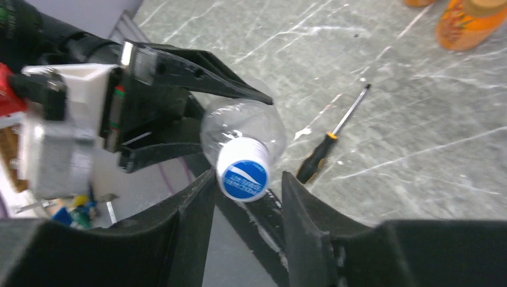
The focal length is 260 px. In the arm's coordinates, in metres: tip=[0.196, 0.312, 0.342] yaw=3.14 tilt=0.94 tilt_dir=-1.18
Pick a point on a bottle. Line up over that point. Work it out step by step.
Bottle: at (472, 18)
Going straight down, the gripper lands at: (248, 174)
Error right in the image ~ 0.151 m
Error up in the image ~ 0.152 m
Image right, in the arm's axes = (cos(yaw), sin(yaw)) = (cos(3.14), sin(3.14)) = (-1.000, 0.002)
Image up, in the arm's axes = (-sin(yaw), cos(yaw)) = (-0.002, -1.000)
Move = error right * image right + error up * image up = 0.151 * (-1.000, 0.002) + 0.152 * (-0.002, -1.000) = (-0.151, -0.152) m
Target = tip + move = (0.196, 0.312) + (-0.151, -0.152) = (0.045, 0.160) m
Length of the move = sqrt((-0.151)**2 + (-0.152)**2) = 0.214 m
Lined up before moving (within 0.02 m)? 0.214 >= 0.02, so no
